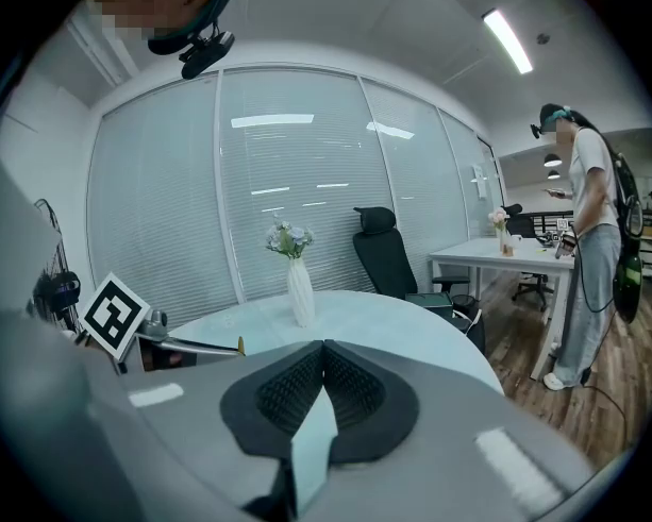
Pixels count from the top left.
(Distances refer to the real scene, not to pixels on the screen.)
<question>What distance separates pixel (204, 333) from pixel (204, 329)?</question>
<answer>46 millimetres.</answer>
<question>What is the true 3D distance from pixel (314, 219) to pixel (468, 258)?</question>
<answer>1040 millimetres.</answer>
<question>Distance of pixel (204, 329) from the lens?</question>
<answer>511 millimetres.</answer>
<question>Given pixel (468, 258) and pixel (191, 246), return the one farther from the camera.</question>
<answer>Pixel (468, 258).</answer>
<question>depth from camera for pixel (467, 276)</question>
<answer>818 millimetres.</answer>
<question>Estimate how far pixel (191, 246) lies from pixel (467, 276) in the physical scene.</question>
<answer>1604 millimetres.</answer>
